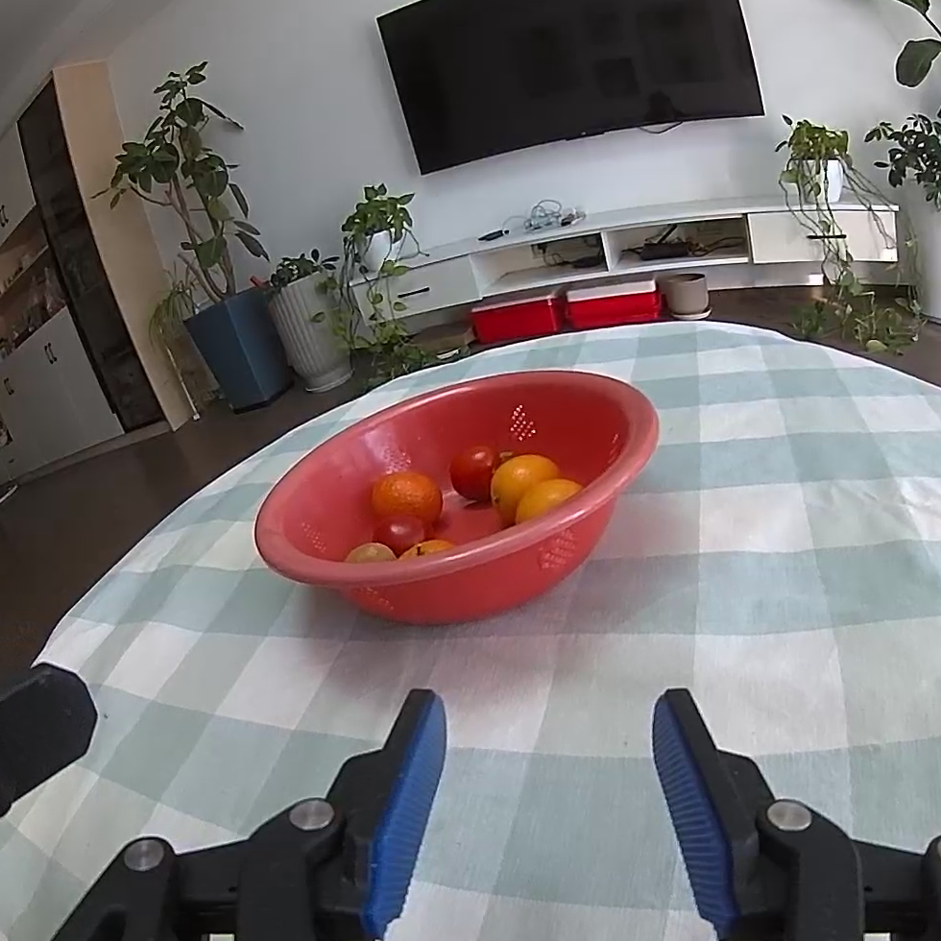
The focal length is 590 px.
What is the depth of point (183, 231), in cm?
221.8
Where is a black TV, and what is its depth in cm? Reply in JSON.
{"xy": [515, 89], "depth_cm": 165.7}
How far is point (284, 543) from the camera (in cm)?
23.0
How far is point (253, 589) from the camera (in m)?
0.318
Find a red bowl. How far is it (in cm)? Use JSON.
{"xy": [590, 423], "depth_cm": 30.7}
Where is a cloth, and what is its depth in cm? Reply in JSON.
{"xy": [888, 601], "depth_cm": 20.7}
